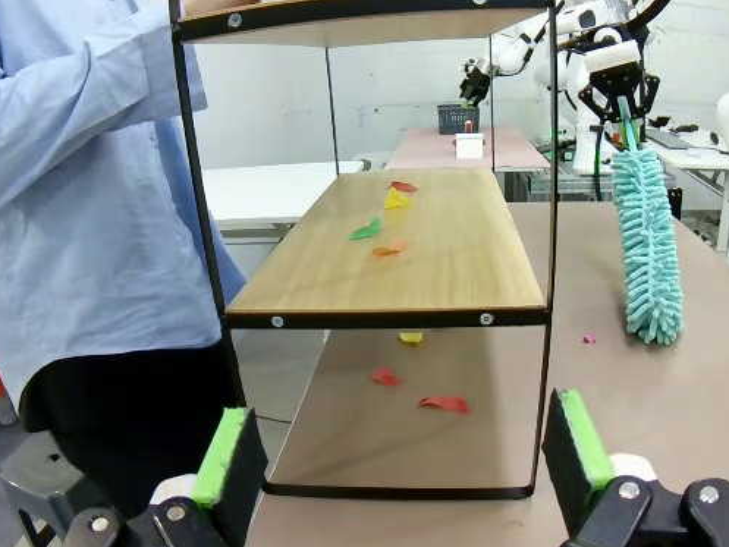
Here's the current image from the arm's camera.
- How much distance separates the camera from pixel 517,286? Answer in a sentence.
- The distance from the camera to pixel 517,286 is 32.2 centimeters.
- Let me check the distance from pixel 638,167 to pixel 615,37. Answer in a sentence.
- In the real scene, pixel 638,167 and pixel 615,37 are separated by 17.0 centimeters, point to point.
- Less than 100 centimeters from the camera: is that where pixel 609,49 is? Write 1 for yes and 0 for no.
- 1
